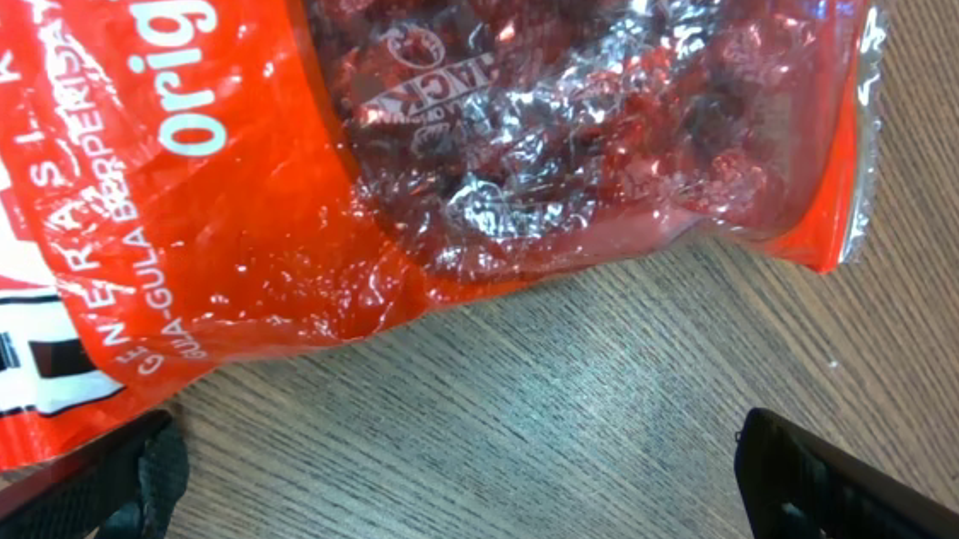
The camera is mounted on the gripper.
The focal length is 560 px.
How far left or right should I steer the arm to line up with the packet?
15 millimetres left
